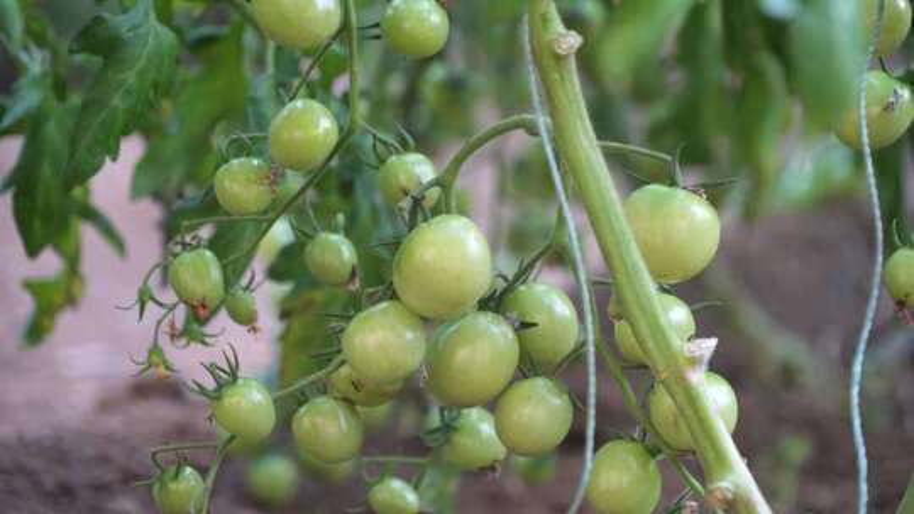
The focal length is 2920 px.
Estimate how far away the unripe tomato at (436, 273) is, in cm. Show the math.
Endpoints: (440, 214), (440, 319)
Actual size ≈ 2.9 cm
Size in pixels = 319 - 214 = 105 px
Distance = focal length * actual size / size in pixels = 2920 * 2.9 / 105 = 80.6 cm
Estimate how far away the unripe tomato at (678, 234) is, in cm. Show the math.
Endpoints: (670, 185), (670, 284)
Actual size ≈ 2.8 cm
Size in pixels = 284 - 185 = 99 px
Distance = focal length * actual size / size in pixels = 2920 * 2.8 / 99 = 82.6 cm
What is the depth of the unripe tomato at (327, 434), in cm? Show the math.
Endpoints: (290, 429), (362, 429)
Actual size ≈ 2.1 cm
Size in pixels = 362 - 290 = 72 px
Distance = focal length * actual size / size in pixels = 2920 * 2.1 / 72 = 85.2 cm
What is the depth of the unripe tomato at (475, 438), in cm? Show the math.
Endpoints: (475, 406), (475, 470)
Actual size ≈ 2.0 cm
Size in pixels = 470 - 406 = 64 px
Distance = focal length * actual size / size in pixels = 2920 * 2.0 / 64 = 91.2 cm
